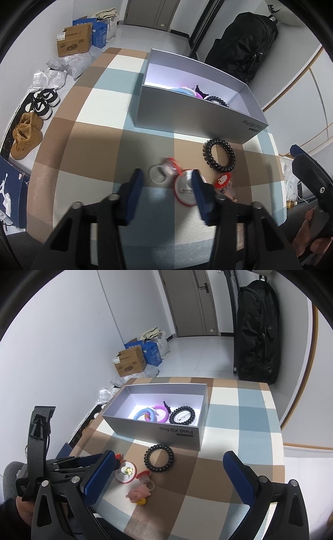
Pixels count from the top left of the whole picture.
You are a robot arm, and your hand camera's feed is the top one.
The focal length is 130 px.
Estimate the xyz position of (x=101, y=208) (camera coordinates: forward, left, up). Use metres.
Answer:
(0.062, 0.038, -0.040)

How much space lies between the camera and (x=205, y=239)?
107 millimetres

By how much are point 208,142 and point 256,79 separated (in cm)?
49.5

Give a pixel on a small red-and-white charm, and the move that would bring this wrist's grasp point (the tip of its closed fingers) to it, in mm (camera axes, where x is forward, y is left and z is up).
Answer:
[224,181], offset (2, -67, -11)

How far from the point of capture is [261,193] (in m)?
0.158

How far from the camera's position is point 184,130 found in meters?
0.159

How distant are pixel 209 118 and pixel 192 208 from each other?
0.335 feet

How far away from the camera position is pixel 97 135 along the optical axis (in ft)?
0.428

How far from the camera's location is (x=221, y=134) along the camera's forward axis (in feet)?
0.547

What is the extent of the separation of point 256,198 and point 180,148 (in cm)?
15.1

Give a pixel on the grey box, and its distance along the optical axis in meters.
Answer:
(187, 120), 0.141 meters

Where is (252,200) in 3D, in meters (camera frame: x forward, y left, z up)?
(0.147, -0.130, -0.090)

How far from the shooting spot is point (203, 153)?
0.161m

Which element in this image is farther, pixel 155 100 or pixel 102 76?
pixel 102 76

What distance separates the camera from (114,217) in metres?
0.058

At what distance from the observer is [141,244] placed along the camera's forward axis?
0.300ft

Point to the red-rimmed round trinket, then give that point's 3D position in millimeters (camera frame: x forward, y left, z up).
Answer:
[184,187], at (132, -20, -49)

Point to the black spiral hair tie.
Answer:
(219, 156)

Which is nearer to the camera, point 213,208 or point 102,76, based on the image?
point 213,208

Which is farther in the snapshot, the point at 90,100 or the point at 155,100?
the point at 90,100

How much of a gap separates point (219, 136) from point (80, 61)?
0.969 meters

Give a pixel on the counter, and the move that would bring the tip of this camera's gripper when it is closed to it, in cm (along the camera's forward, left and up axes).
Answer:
[87,128], offset (-0.1, 9.2, 4.9)
